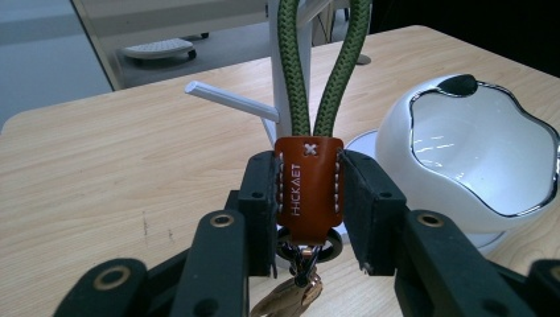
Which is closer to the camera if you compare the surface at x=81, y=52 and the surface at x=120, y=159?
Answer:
The surface at x=120, y=159
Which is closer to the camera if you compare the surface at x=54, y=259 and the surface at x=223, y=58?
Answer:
The surface at x=54, y=259
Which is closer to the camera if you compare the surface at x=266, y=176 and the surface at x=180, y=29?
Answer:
The surface at x=266, y=176
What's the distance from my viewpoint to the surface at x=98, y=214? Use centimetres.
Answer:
Approx. 27.7cm
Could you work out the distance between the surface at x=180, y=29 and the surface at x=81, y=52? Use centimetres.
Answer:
Approx. 41.7cm
